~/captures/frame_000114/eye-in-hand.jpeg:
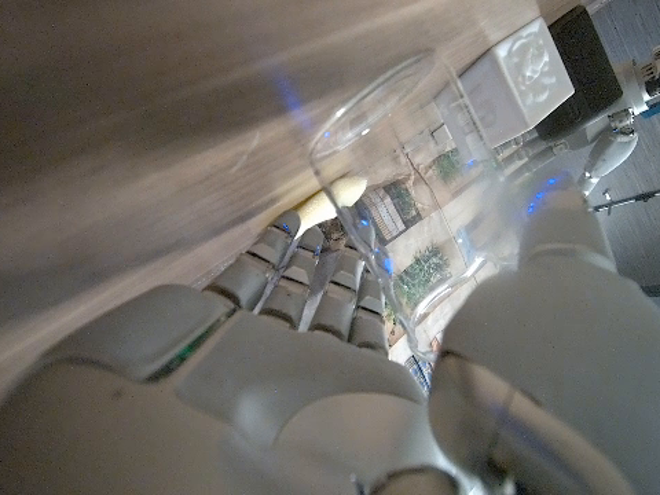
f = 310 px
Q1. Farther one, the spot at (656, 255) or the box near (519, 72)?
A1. the spot at (656, 255)

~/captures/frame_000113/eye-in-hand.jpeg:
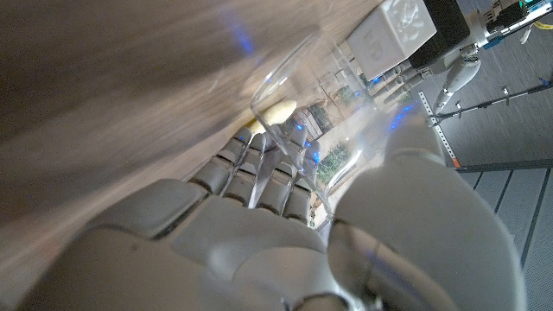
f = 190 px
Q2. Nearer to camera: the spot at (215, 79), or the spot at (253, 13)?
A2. the spot at (253, 13)

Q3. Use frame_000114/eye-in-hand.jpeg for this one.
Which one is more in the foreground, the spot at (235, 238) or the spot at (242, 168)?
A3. the spot at (242, 168)

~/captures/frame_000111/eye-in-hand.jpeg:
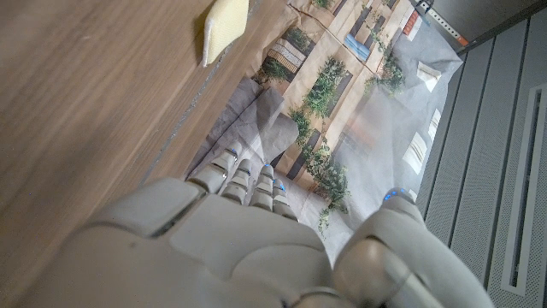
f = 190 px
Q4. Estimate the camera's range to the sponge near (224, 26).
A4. approximately 26.5 cm

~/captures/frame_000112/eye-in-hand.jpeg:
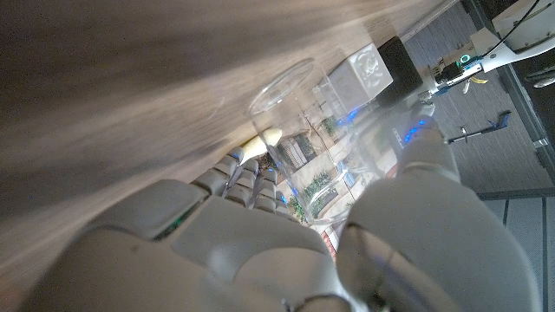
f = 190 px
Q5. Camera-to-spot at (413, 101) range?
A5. approximately 47.2 cm

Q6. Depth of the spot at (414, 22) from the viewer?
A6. approximately 35.5 cm

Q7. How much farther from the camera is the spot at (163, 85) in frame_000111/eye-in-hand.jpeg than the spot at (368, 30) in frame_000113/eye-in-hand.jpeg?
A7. 4.0 cm

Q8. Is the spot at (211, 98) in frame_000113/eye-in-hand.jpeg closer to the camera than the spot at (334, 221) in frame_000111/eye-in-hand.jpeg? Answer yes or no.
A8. yes

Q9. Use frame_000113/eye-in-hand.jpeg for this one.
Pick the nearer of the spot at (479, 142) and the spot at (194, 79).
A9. the spot at (194, 79)

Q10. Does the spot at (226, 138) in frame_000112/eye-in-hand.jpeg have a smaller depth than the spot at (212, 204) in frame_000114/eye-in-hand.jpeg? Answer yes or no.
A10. no

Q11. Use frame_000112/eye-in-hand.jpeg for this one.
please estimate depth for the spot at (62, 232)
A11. approximately 12.3 cm

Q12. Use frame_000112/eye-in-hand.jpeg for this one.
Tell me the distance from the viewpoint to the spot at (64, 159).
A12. approximately 6.2 cm

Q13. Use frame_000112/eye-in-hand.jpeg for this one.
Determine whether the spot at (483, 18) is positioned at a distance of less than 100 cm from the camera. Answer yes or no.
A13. no

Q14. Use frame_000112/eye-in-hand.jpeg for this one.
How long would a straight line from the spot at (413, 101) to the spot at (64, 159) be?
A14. approximately 58.5 cm

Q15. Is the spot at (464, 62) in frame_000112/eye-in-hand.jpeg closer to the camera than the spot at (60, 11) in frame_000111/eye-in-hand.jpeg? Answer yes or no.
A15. no

